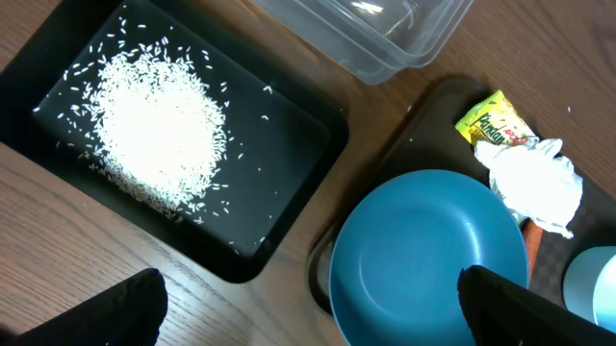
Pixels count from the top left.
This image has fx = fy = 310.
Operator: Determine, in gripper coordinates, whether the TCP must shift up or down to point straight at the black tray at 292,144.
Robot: down
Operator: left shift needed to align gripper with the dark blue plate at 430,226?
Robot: no
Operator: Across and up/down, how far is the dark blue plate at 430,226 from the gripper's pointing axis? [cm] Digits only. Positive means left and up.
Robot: (-13.2, -12.8)
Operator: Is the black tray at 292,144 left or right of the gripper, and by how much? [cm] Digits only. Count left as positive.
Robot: 1.8
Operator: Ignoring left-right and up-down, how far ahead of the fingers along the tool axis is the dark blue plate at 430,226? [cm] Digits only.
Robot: 21.0
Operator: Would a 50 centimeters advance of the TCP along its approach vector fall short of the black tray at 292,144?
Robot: no
